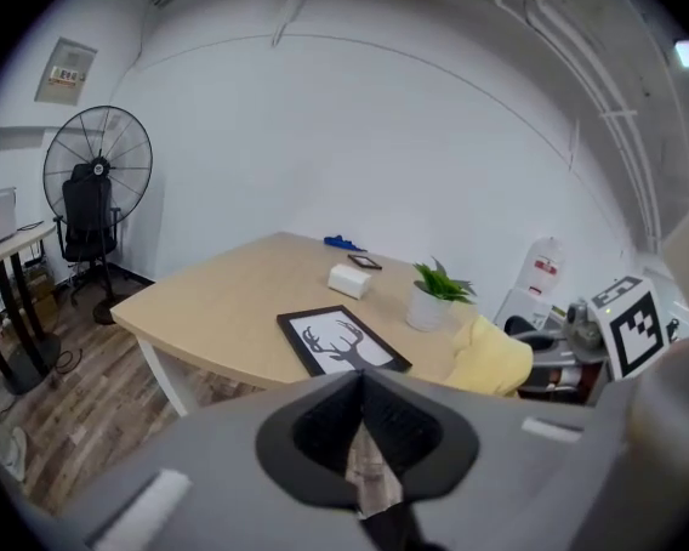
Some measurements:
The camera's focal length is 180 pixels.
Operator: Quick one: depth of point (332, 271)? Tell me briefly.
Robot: Along the camera's viewing axis, point (332, 271) is 48.7 centimeters out.
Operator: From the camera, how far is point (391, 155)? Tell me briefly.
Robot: Along the camera's viewing axis, point (391, 155) is 94.9 centimeters out.
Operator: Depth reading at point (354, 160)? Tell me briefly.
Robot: Along the camera's viewing axis, point (354, 160) is 97.3 centimeters out.
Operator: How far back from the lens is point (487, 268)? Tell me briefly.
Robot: Judging by eye, point (487, 268) is 112.1 centimeters from the camera.
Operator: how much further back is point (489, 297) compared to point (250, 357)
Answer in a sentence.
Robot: Point (489, 297) is farther from the camera than point (250, 357) by 96.8 centimeters.
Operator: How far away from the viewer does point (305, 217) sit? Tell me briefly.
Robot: The camera sees point (305, 217) at a depth of 110.0 centimeters.
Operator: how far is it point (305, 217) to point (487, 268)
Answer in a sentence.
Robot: The direct distance between point (305, 217) and point (487, 268) works out to 132.0 centimeters.
